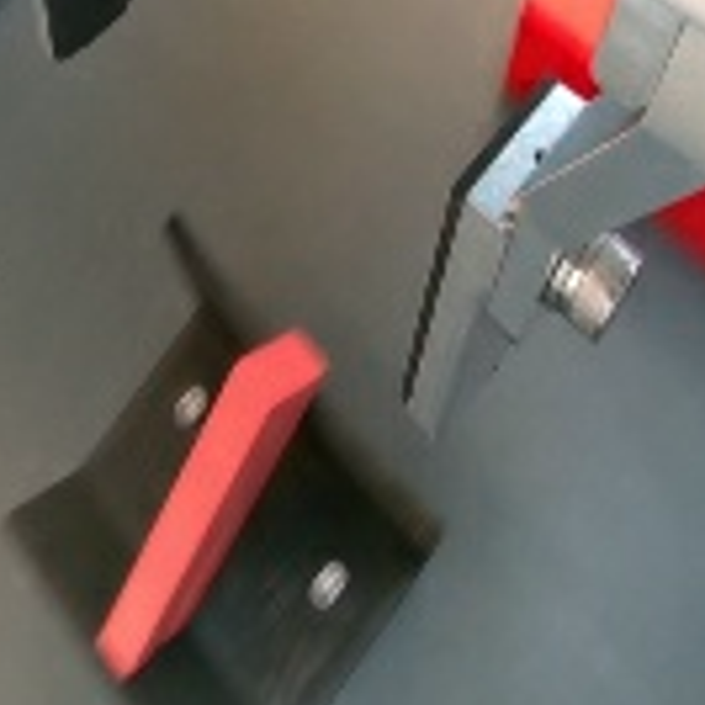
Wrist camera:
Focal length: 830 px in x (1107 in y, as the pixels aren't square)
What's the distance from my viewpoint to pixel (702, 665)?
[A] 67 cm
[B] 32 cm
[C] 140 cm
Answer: [B] 32 cm
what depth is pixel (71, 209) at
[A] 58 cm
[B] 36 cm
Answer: [B] 36 cm
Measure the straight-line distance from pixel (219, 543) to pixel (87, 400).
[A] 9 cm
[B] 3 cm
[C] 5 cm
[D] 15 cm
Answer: [A] 9 cm
